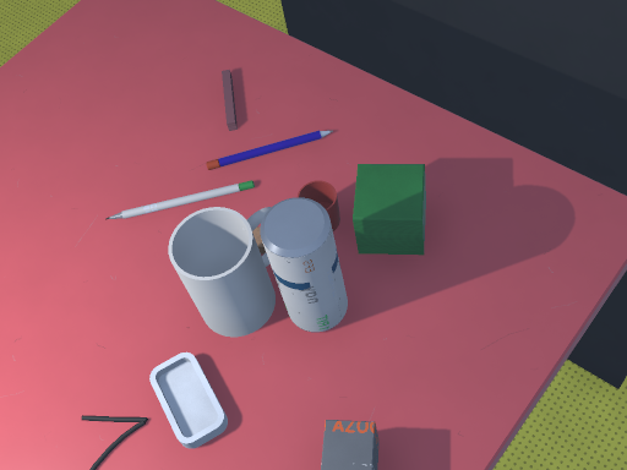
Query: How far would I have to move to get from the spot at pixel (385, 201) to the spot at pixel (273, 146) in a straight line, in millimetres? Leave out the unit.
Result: 164
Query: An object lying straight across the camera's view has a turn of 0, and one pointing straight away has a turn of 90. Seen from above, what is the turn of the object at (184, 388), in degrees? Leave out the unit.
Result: 61
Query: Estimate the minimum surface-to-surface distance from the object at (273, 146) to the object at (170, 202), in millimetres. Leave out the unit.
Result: 27
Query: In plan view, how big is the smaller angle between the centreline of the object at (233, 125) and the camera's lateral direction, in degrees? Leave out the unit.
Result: 82
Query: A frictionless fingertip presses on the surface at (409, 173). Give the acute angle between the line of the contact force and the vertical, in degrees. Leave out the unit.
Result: 0
